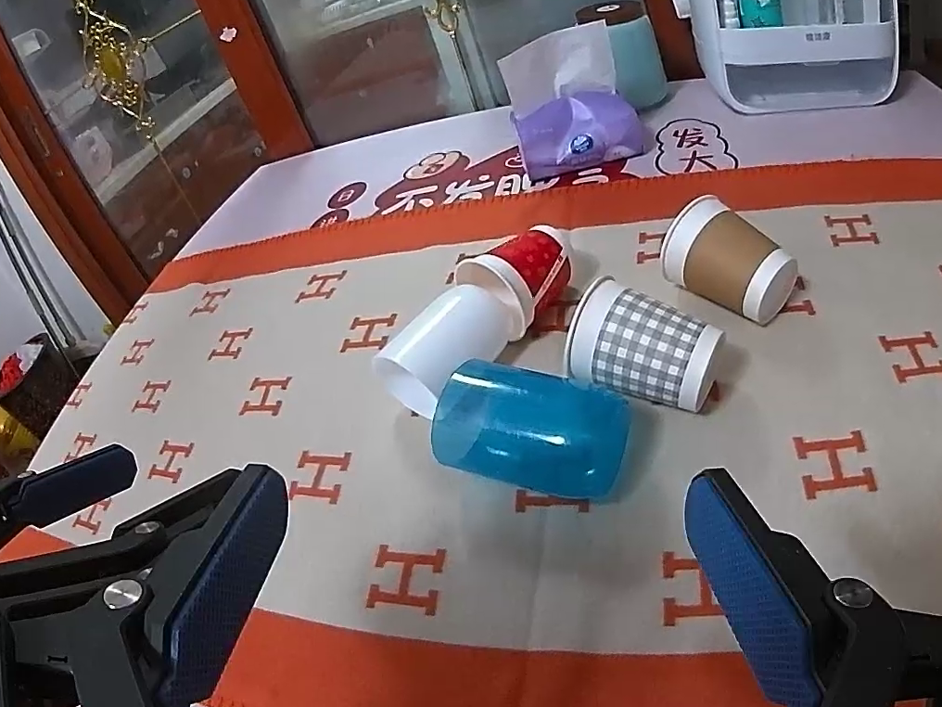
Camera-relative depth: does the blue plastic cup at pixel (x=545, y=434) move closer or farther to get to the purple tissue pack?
farther

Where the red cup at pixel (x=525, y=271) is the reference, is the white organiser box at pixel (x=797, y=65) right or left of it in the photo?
right

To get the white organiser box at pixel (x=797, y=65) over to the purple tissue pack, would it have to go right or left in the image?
left

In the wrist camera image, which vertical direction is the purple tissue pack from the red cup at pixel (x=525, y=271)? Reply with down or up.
up

